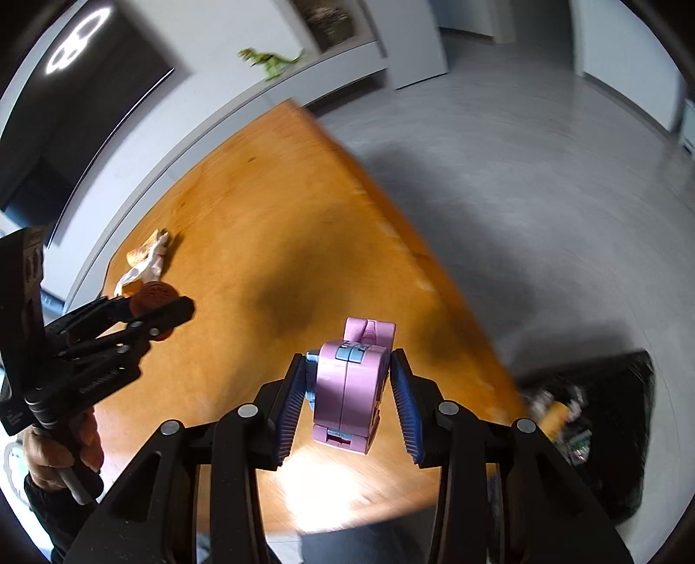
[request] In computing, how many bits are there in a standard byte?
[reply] Eight bits
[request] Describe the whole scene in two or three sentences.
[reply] A glossy orange-brown wooden table fills much of the view, with a black gripper in front holding a pink and blue plastic item. At the left, a hand operates a second black gripper near a round brownish object and some crumpled whitish material. Around the table are a smooth grey floor, a black-lined bin with rubbish in it, a large dark screen on a white wall and a bit of greenery on a ledge.
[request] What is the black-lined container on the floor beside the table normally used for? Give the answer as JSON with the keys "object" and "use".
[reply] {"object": "bin", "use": "holding rubbish until it is thrown out"}
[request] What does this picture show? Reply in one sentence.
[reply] A black gripper holds a small pink and blue plastic object above a glossy wooden table, while another gripper held by a hand is visible at the left.
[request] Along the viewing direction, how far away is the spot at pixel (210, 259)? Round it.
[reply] 32 cm
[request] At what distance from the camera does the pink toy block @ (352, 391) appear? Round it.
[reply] 10 cm
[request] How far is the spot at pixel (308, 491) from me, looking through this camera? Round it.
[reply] 17 cm
